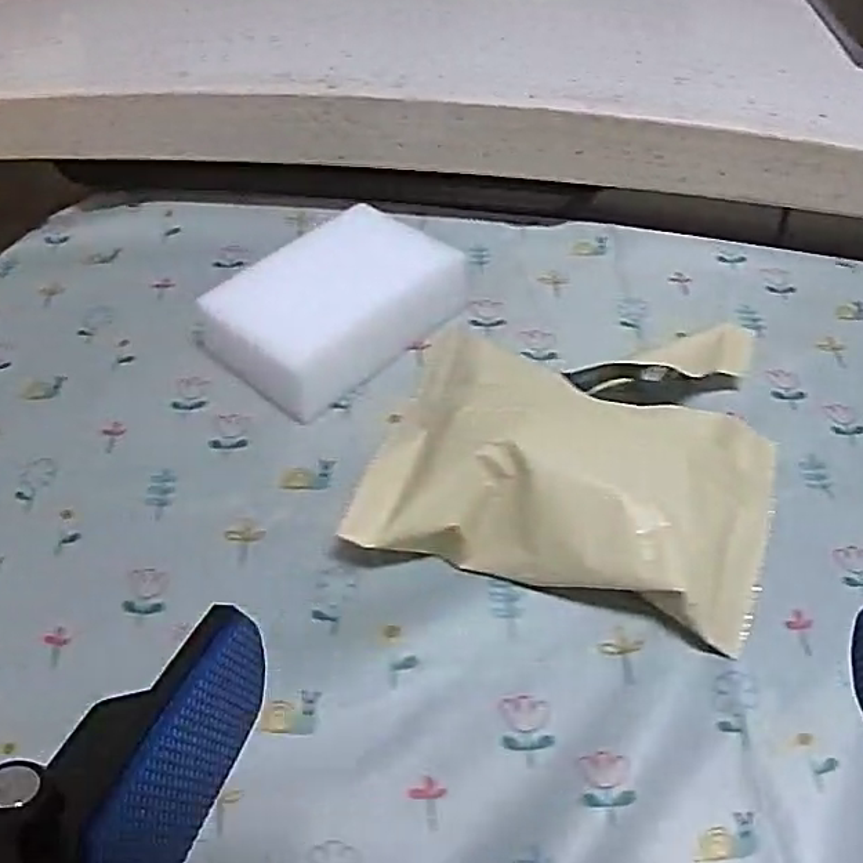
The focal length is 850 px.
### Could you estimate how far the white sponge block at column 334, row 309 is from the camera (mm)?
approx. 332 millimetres

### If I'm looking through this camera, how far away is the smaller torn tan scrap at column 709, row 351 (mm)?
approx. 338 millimetres

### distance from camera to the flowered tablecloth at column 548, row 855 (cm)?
approx. 21.2 centimetres

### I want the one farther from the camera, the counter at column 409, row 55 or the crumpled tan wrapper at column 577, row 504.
the counter

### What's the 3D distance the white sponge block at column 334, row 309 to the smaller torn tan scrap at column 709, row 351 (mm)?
approx. 151 millimetres

